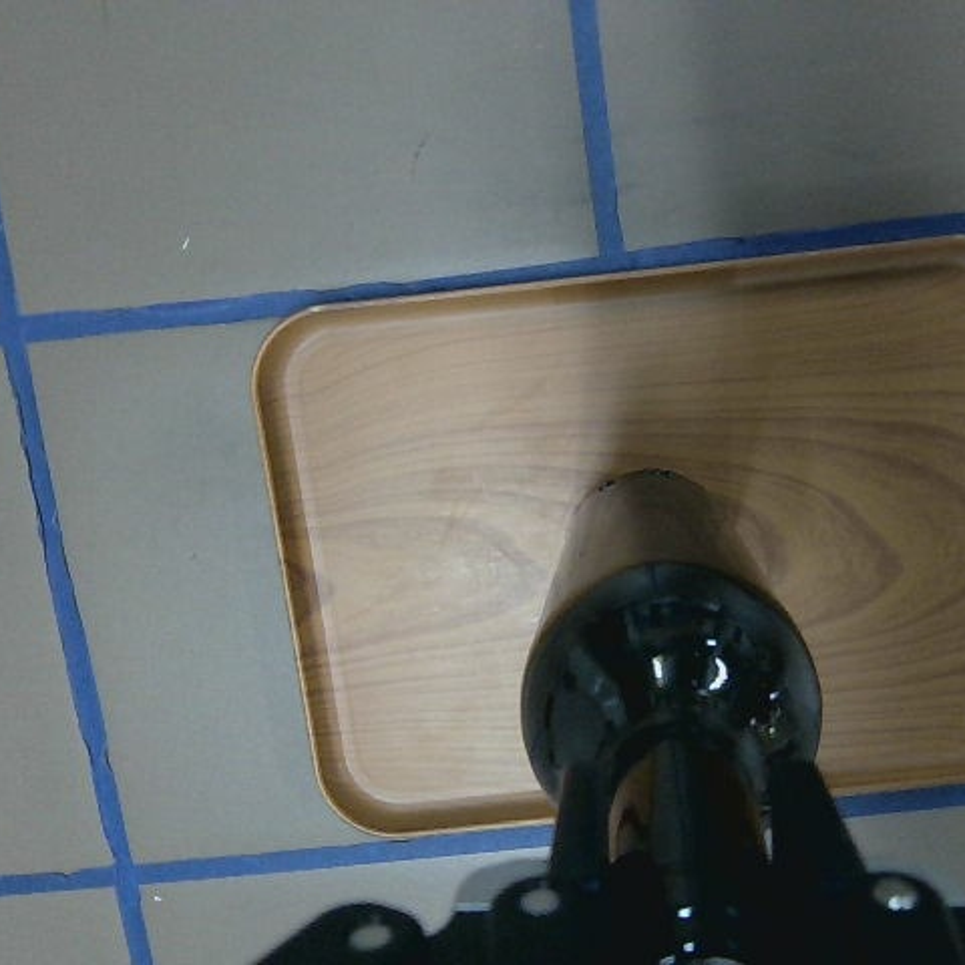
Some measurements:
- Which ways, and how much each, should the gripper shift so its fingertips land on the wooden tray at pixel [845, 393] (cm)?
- Right by 7.9 centimetres; up by 7.2 centimetres; forward by 22.2 centimetres.
